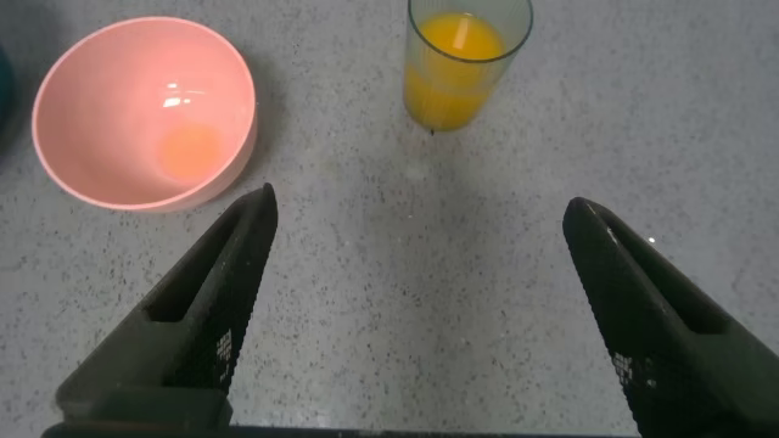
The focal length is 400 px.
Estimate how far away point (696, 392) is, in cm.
7.0
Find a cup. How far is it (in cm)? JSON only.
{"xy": [466, 61], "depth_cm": 25.2}
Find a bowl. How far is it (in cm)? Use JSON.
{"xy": [144, 110], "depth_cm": 32.1}
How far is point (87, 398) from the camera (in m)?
0.061
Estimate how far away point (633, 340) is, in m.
0.088
